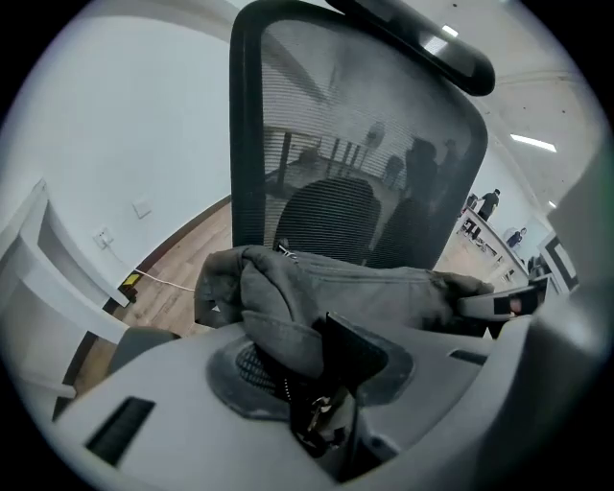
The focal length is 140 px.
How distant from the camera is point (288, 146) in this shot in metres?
0.15

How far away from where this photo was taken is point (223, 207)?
114.7 centimetres

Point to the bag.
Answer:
(365, 289)

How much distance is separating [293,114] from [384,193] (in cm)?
16.7

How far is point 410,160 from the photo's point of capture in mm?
184

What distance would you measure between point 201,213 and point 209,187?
207 mm

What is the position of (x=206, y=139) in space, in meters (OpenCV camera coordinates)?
(-0.664, -0.695, 0.724)

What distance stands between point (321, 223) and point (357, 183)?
0.08 meters

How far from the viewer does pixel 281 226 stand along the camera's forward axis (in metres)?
0.20

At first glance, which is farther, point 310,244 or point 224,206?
point 224,206

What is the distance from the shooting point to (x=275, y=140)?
0.15 m

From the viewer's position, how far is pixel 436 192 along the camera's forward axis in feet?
0.69

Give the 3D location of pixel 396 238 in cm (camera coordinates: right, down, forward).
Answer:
(16.5, -1.0, 24.0)

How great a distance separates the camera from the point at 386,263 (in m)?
0.26

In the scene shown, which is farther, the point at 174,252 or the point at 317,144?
the point at 174,252

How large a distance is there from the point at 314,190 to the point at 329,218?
0.04m

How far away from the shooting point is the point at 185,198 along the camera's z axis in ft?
2.54
